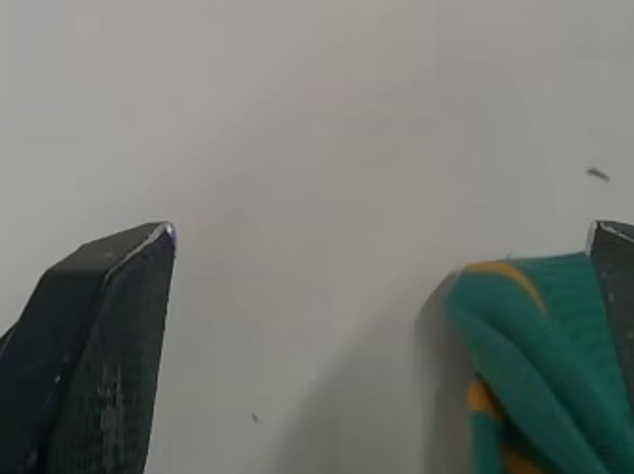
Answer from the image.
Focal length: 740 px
Prompt: For this image, determine the depth of point x=518, y=293.
Response: Around 151 mm

Prompt: What's the distance from my viewpoint to point x=113, y=375?
Response: Around 74 mm

Prompt: closest to cam between point x=422, y=358 and point x=141, y=364?
Response: Point x=141, y=364

Prompt: Give the 3D distance separating point x=113, y=375 and point x=141, y=364.
Response: Around 10 mm

